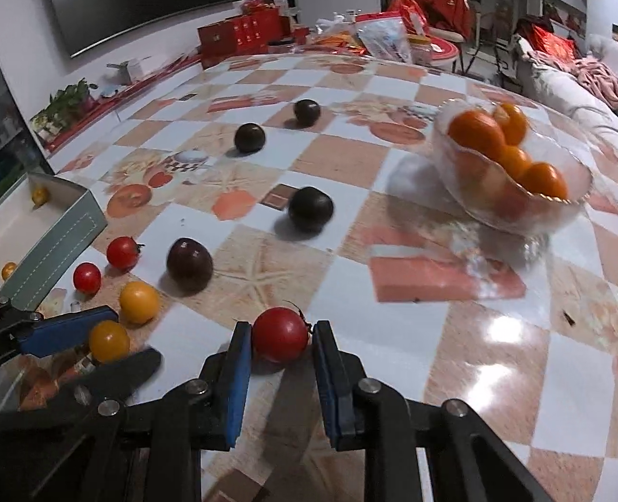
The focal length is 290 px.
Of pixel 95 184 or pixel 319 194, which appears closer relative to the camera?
pixel 319 194

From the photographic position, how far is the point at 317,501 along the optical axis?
82 millimetres

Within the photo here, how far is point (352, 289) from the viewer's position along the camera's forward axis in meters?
0.146

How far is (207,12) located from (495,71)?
2.773 meters

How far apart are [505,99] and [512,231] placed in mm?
297

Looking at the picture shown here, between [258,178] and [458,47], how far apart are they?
2.492 m

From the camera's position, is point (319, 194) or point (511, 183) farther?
point (319, 194)

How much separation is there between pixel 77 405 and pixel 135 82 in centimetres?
221.3

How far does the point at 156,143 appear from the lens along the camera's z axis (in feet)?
0.920

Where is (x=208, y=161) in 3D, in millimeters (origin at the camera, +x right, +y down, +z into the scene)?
(-86, -79, 238)

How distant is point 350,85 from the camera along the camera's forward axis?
0.334m

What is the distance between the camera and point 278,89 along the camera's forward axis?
343 millimetres

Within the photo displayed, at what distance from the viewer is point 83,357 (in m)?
0.124

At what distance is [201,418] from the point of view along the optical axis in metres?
0.066

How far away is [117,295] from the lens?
15.1 cm

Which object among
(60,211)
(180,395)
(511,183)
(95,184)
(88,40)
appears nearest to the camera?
(180,395)

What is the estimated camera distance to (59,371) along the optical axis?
0.381 ft

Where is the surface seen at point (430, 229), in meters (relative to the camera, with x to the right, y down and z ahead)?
(0.074, -0.013, 0.168)

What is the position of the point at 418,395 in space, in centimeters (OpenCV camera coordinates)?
(4.8, 6.1, 10.8)

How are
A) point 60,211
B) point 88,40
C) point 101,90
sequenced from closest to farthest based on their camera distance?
1. point 60,211
2. point 88,40
3. point 101,90

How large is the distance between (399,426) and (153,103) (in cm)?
50.8

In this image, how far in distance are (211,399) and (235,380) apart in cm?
1.0

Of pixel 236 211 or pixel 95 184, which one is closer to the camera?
pixel 236 211
